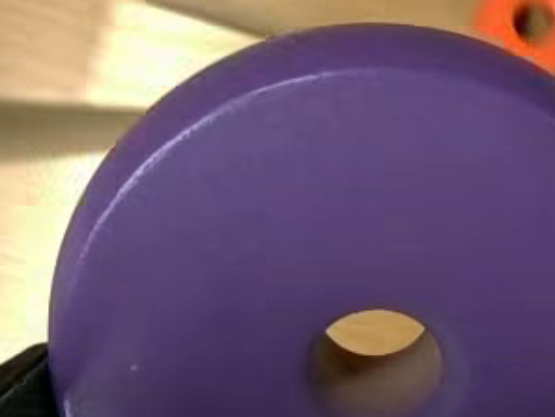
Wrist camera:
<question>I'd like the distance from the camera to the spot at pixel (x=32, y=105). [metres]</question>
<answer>0.315</answer>
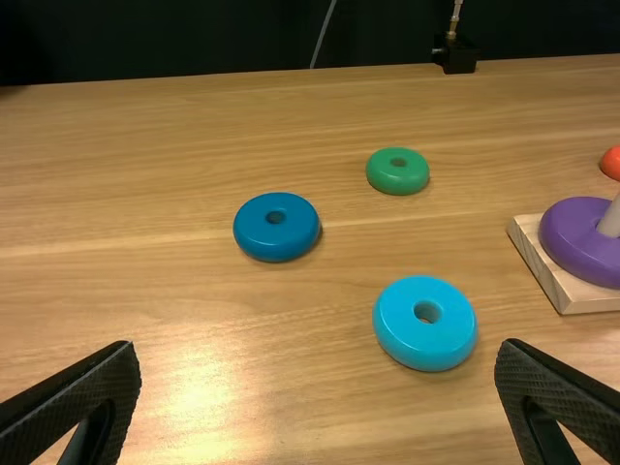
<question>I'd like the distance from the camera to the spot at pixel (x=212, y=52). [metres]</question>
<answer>0.546</answer>
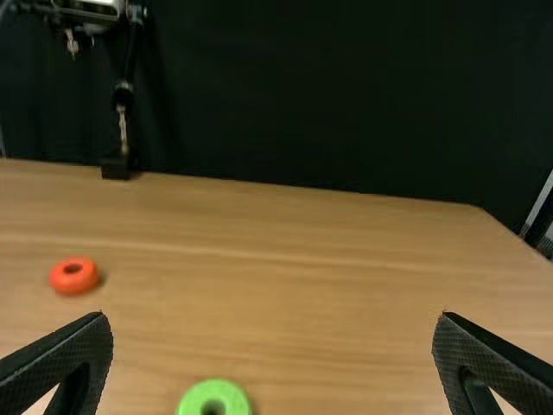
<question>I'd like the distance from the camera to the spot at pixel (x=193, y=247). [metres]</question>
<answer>0.430</answer>
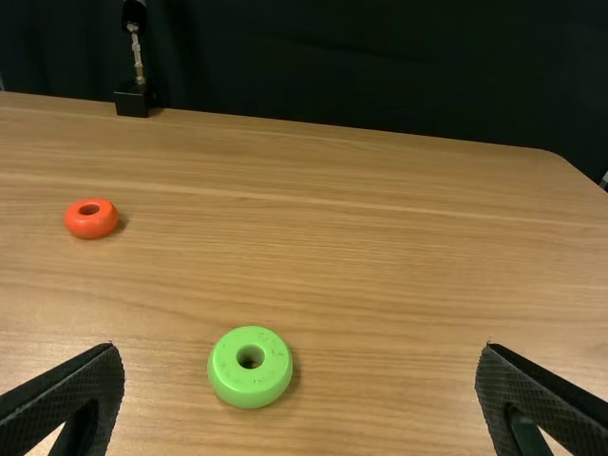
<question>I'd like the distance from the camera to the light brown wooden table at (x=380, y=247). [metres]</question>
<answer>0.365</answer>
